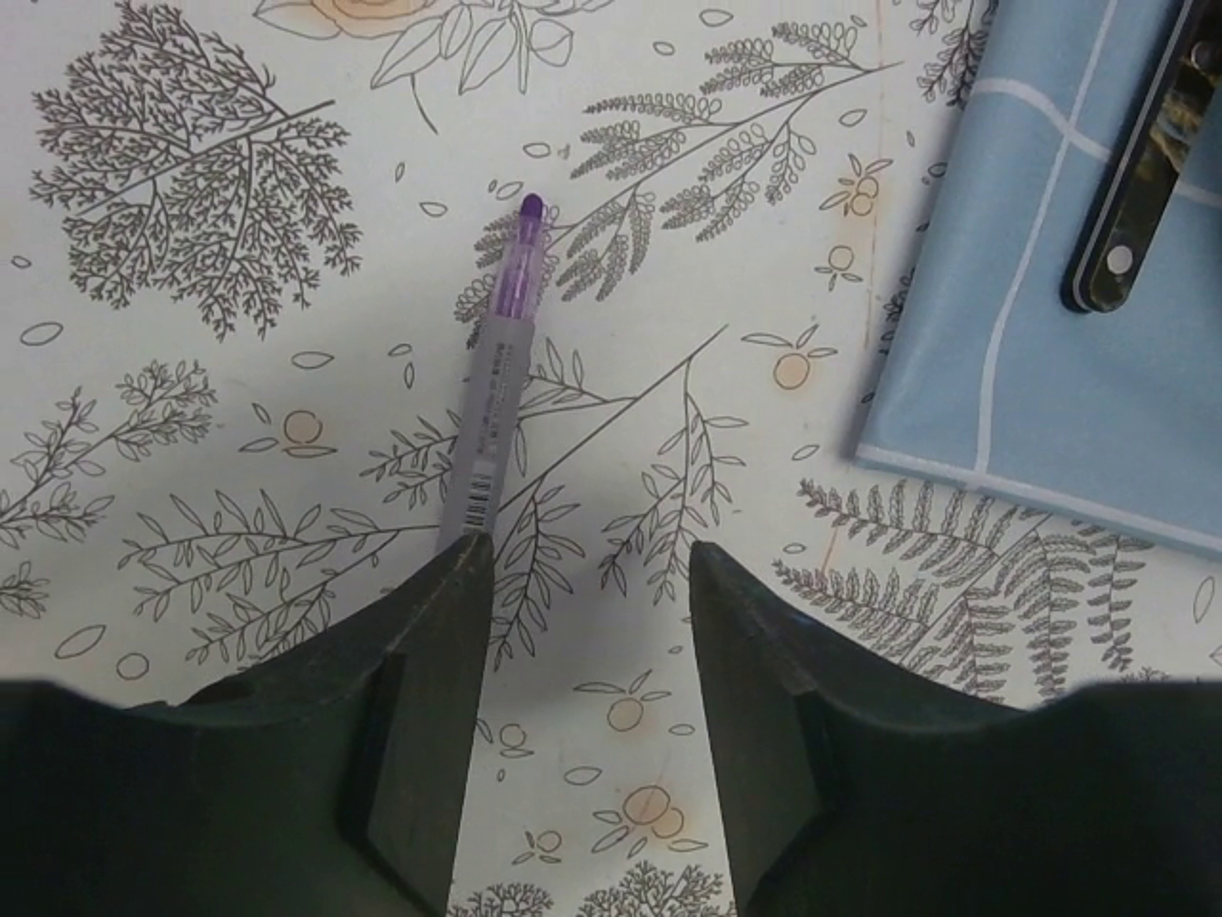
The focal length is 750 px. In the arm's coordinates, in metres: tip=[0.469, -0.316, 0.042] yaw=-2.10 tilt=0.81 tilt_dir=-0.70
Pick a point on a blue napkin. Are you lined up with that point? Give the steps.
Blue napkin: at (1032, 342)
Spot straight below the gripper: (576, 539)
Error right in the image ~ 0.106 m
Error up in the image ~ 0.045 m
Image right, in the arm's axes = (cos(yaw), sin(yaw)) = (cos(-2.10), sin(-2.10)) = (-0.505, -0.863)
Image up, in the arm's axes = (-sin(yaw), cos(yaw)) = (0.863, -0.505)
Move = error right * image right + error up * image up = 0.106 * (-0.505, -0.863) + 0.045 * (0.863, -0.505) = (-0.015, -0.114) m
Goal = tip + move = (0.469, -0.316) + (-0.015, -0.114) = (0.454, -0.430) m
Distance to move = sqrt((-0.015)**2 + (-0.114)**2) = 0.115 m
Lined up (within 0.02 m)? 0.115 >= 0.02, so no
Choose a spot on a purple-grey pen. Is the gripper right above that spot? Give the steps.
Purple-grey pen: at (495, 373)
Spot straight below the gripper: (576, 539)
Error right in the image ~ -0.017 m
Error up in the image ~ 0.037 m
Image right, in the arm's axes = (cos(yaw), sin(yaw)) = (cos(-2.10), sin(-2.10)) = (-0.505, -0.863)
Image up, in the arm's axes = (-sin(yaw), cos(yaw)) = (0.863, -0.505)
Move = error right * image right + error up * image up = -0.017 * (-0.505, -0.863) + 0.037 * (0.863, -0.505) = (0.041, -0.004) m
Goal = tip + move = (0.469, -0.316) + (0.041, -0.004) = (0.510, -0.320) m
Distance to move = sqrt(0.041**2 + (-0.004)**2) = 0.041 m
Lined up (within 0.02 m)? 0.041 >= 0.02, so no
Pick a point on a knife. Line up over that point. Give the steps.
Knife: at (1146, 174)
Spot straight below the gripper: (576, 539)
Error right in the image ~ 0.126 m
Error up in the image ~ 0.082 m
Image right, in the arm's axes = (cos(yaw), sin(yaw)) = (cos(-2.10), sin(-2.10)) = (-0.505, -0.863)
Image up, in the arm's axes = (-sin(yaw), cos(yaw)) = (0.863, -0.505)
Move = error right * image right + error up * image up = 0.126 * (-0.505, -0.863) + 0.082 * (0.863, -0.505) = (0.007, -0.150) m
Goal = tip + move = (0.469, -0.316) + (0.007, -0.150) = (0.476, -0.466) m
Distance to move = sqrt(0.007**2 + (-0.150)**2) = 0.150 m
Lined up before moving (within 0.02 m)? 0.150 >= 0.02, so no
